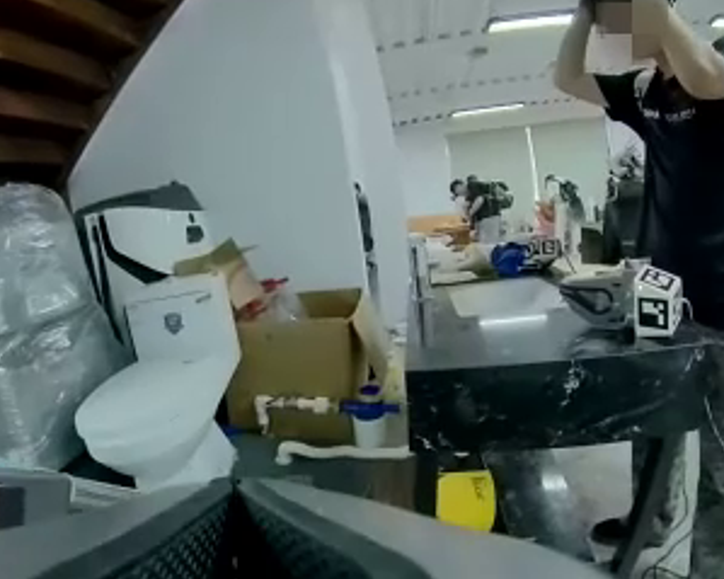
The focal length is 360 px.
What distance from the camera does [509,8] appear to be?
12.928 ft

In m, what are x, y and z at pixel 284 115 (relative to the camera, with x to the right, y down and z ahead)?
(-0.408, -1.035, 2.031)

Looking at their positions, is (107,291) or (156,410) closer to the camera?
(156,410)

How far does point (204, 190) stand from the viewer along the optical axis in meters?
2.08

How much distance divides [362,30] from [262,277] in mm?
2330

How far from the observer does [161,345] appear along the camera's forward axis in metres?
1.32

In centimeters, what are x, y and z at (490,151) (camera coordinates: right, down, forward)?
(255.8, -260.0, 715.4)

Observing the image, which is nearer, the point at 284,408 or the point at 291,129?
the point at 284,408

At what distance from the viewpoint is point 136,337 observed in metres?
1.34

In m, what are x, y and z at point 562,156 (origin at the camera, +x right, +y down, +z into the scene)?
(3.999, -2.495, 7.056)

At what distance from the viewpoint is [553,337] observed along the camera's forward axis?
0.80 metres

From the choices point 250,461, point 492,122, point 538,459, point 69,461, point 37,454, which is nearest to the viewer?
point 37,454

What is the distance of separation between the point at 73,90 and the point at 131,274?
4.809ft

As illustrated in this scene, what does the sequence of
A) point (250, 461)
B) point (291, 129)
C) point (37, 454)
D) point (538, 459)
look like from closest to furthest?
point (37, 454), point (538, 459), point (250, 461), point (291, 129)

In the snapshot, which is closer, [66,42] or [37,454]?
[37,454]

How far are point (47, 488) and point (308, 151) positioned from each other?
214.5 centimetres

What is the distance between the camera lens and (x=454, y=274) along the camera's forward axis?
1.58 metres

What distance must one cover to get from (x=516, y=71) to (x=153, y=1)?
5.87 meters

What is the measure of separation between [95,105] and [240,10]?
3.935 feet

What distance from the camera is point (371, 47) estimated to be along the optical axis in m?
3.07

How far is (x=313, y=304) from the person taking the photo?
7.210 feet

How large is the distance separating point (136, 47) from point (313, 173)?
4.822 feet

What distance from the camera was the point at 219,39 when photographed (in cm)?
191.3
